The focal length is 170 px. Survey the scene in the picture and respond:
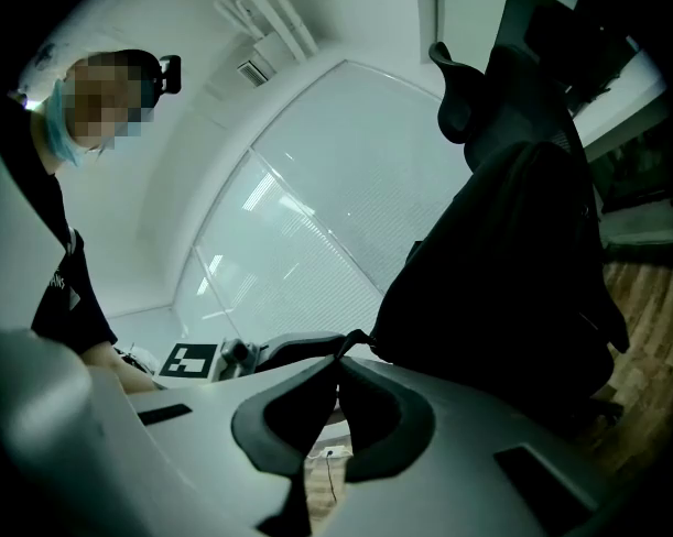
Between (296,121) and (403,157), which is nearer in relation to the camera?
(403,157)

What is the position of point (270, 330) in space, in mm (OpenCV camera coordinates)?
(-532, 501, 1241)

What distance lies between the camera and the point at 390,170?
0.899 meters

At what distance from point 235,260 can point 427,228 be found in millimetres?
1497

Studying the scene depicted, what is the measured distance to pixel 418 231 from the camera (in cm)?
87.0

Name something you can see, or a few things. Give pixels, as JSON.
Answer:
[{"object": "chair", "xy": [512, 286]}]

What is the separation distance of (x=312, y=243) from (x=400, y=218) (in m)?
0.569

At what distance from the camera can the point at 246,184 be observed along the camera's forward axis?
1.279 meters

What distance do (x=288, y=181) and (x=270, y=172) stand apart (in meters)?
0.220

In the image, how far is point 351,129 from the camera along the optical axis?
0.960 metres

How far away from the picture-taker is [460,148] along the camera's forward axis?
2.448ft

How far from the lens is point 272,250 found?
1.192 m

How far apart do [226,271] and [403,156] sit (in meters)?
1.687

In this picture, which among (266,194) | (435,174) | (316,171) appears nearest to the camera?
(435,174)

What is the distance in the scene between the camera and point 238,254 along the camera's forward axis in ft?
4.340

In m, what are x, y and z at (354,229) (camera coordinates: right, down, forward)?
(0.106, -0.237, 0.988)

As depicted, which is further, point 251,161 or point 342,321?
point 251,161

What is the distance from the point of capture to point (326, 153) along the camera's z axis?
3.366 ft
